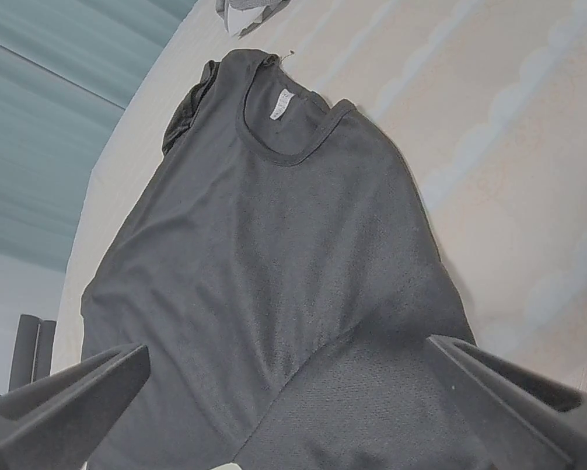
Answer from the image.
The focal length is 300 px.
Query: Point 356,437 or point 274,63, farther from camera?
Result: Point 274,63
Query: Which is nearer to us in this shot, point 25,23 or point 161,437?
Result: Point 161,437
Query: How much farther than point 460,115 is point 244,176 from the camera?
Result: Around 120 mm
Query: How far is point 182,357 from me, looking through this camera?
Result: Around 258 mm
